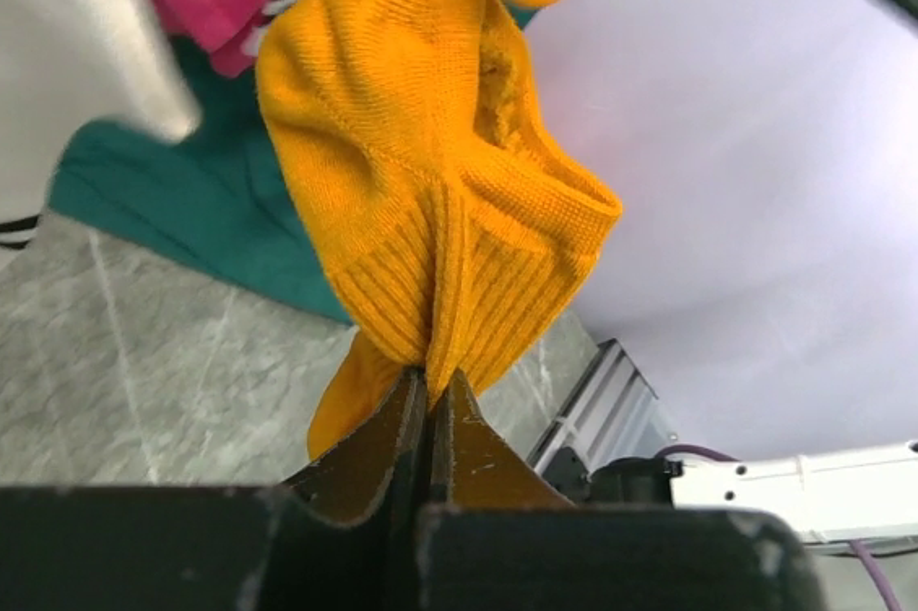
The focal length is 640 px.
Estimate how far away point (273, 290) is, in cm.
45.1
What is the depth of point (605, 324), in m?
0.756
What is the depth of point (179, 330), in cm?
40.5
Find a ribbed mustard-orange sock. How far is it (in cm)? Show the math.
Location: (434, 186)
Endpoints: (303, 221), (596, 179)
Apparent size = sqrt((596 - 303)**2 + (221 - 179)**2) = 296 px
Actual size ~ 6.0 cm
Distance from the camera = focal length * actual size / apparent size = 640 * 6.0 / 296 = 13.0 cm
